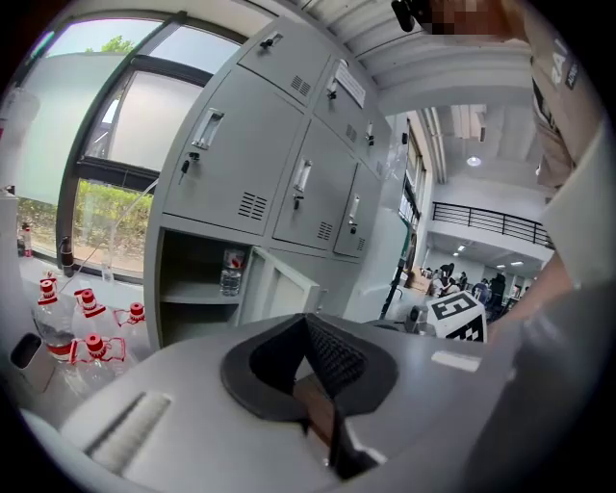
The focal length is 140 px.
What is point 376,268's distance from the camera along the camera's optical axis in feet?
2.703

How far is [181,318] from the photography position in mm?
472

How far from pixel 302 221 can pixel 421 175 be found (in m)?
6.744

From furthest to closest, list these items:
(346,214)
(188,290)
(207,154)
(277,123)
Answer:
1. (346,214)
2. (188,290)
3. (277,123)
4. (207,154)

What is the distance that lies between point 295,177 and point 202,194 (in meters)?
0.262

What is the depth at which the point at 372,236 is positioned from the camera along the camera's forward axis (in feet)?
2.662

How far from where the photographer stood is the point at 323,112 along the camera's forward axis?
0.422 metres

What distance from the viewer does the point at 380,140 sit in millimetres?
684

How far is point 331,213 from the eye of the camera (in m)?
0.555

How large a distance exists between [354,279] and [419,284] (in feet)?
15.228

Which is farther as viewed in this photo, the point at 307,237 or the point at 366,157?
the point at 366,157

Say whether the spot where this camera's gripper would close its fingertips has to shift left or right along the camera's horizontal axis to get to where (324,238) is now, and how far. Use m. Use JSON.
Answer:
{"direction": "right", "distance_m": 0.068}

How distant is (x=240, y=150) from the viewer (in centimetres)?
30.9

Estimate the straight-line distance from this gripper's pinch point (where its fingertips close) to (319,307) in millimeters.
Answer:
595

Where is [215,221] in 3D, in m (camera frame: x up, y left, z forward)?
(0.055, 0.220, 0.319)

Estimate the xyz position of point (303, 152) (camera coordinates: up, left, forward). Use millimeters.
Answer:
(294, 5, 418)

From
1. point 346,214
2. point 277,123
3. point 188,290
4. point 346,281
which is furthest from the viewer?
point 346,281

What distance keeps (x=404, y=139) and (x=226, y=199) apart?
10.341ft

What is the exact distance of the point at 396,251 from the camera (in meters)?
1.002

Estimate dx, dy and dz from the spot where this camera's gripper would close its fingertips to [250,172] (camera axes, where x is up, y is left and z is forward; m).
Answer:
(0.240, 0.149, 0.231)

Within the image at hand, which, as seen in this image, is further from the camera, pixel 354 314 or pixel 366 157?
pixel 354 314

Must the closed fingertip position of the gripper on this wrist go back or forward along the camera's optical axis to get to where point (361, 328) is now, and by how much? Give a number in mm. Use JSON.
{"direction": "back", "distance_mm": 37}

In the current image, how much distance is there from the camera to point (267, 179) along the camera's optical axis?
0.373 meters

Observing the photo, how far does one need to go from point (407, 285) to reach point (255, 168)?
5227mm

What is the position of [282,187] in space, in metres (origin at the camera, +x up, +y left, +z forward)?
(0.168, 0.067, 0.407)

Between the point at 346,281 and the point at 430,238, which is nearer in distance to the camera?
the point at 346,281

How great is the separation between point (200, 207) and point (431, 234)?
7634mm
